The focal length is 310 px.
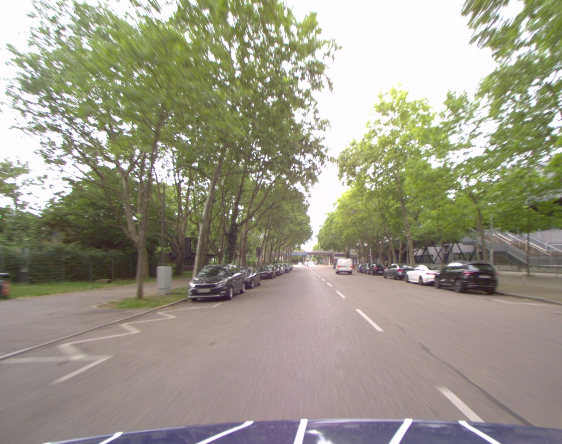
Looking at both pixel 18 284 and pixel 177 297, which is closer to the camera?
pixel 177 297

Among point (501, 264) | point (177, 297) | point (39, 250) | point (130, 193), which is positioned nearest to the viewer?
point (177, 297)

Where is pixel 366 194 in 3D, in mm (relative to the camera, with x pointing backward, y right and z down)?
(-40075, 11245, -3388)

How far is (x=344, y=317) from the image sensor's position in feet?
27.0

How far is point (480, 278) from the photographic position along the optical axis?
541 inches

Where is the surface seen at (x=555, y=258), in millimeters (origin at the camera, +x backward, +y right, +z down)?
(-28324, 27343, 3578)

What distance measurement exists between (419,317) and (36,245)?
22200mm

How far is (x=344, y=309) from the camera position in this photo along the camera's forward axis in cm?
950

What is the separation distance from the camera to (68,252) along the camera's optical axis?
21.4m

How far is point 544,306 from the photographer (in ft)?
33.1

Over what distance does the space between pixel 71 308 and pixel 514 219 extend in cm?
3098

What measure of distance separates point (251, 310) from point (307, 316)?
2649 mm

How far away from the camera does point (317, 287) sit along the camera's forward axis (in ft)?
57.6

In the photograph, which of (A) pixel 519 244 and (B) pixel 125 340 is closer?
(B) pixel 125 340

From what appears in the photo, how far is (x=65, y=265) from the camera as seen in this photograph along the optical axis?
21065mm

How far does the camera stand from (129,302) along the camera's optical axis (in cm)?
1342

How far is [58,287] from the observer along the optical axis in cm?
1807

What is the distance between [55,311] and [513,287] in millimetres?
21286

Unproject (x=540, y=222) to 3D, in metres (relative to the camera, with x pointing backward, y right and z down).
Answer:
(-25.86, 23.09, 0.02)

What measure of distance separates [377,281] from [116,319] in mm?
16908

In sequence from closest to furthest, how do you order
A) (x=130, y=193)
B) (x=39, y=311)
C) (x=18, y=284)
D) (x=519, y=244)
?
(x=39, y=311) < (x=18, y=284) < (x=130, y=193) < (x=519, y=244)

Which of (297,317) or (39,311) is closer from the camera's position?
(297,317)

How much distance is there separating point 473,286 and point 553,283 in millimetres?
8379
